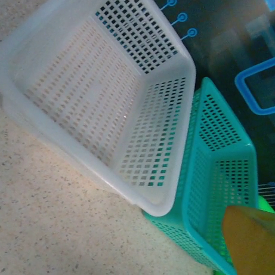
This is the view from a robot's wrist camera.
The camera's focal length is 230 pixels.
Prompt: What's the depth to the white basket at <92, 90> in mm? Roughly is fine. Just the number.
Response: 395

Prompt: Gripper needs to go left or right to reach the white basket at <92, 90>?
Response: left

